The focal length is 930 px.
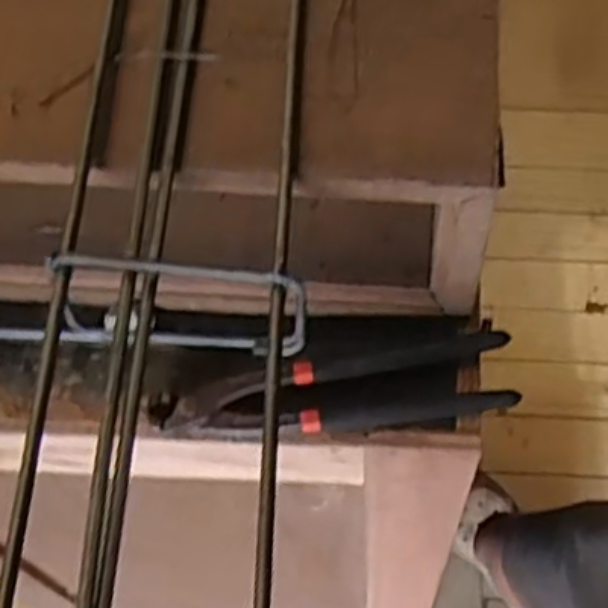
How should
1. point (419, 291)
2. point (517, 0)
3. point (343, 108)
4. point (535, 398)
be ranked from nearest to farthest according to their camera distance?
point (343, 108) < point (419, 291) < point (535, 398) < point (517, 0)

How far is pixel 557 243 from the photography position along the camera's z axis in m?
1.68

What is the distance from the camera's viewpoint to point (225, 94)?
0.50 m

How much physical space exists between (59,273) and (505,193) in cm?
138.8

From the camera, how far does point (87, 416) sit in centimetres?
57.7

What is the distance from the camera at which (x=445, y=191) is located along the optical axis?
466 mm

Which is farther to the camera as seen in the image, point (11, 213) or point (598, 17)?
point (598, 17)

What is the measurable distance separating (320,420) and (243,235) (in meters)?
0.13

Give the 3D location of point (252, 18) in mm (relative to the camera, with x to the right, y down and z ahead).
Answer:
(-27, -151, 515)

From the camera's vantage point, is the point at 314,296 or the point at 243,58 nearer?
the point at 243,58

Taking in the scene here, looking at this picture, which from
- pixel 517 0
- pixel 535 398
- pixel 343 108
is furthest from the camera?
pixel 517 0

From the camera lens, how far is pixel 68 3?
0.53m

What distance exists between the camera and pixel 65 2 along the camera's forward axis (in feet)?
1.74

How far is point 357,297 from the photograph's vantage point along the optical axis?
57.9 centimetres

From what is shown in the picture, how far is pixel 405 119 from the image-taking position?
478mm

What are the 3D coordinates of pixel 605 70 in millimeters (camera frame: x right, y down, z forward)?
(608, -464, 1882)

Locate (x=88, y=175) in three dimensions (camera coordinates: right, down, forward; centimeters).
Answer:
(-10.8, -6.4, 48.1)

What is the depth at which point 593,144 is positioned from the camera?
1.80 meters

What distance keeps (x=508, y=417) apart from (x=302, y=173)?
1124 millimetres

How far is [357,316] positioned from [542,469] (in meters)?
1.00

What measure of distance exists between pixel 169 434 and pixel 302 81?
8.53 inches

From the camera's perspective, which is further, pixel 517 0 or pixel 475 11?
pixel 517 0

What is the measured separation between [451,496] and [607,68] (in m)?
1.49
